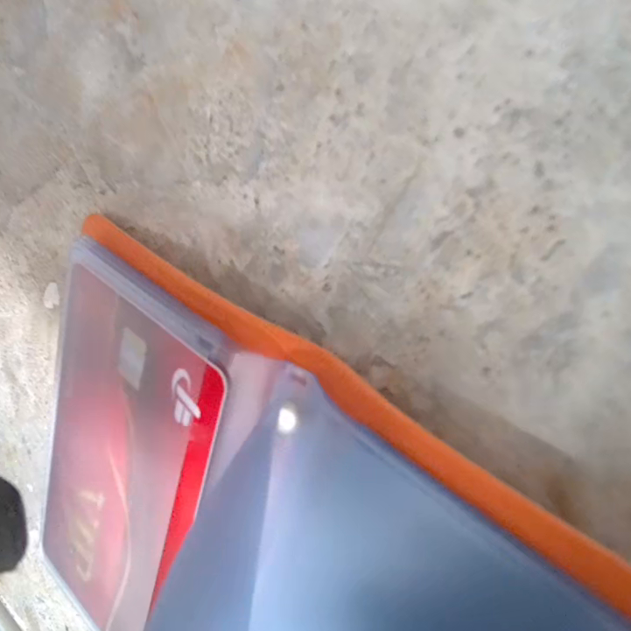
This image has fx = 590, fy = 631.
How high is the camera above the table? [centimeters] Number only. 9.0
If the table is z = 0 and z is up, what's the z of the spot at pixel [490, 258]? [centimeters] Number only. 0.0
